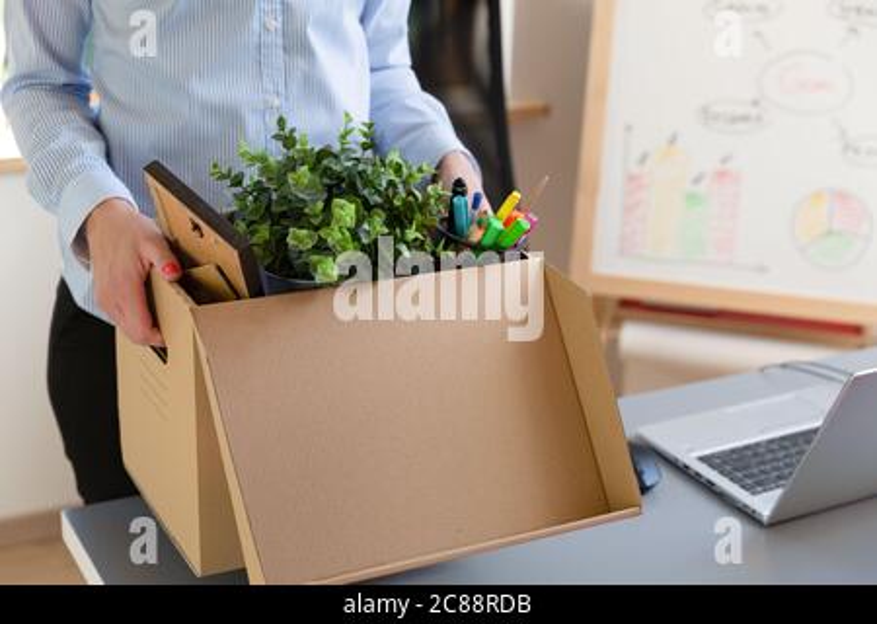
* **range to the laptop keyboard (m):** 1.94
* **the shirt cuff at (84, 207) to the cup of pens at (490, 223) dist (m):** 0.41
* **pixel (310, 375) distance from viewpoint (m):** 1.59
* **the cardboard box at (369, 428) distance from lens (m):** 1.60
